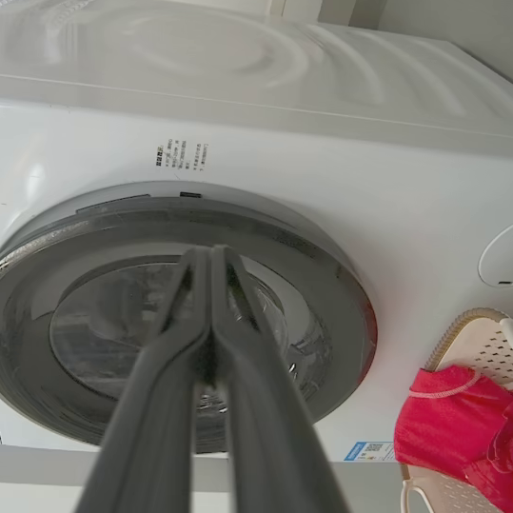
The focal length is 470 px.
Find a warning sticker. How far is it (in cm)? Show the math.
Pixel: (181, 155)
Edge pixels: (156, 151), (207, 158)
Size in the image = √((207 − 156)² + (158 − 151)²) = 51 px
Actual size ≈ 4.7 cm
Distance from the camera = focal length × actual size / size in the image = 470 × 4.7 / 51 = 43.3 cm
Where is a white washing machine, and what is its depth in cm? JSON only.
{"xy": [67, 131], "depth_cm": 41.3}
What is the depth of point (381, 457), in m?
0.76
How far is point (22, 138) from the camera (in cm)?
41.7
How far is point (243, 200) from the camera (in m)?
0.44
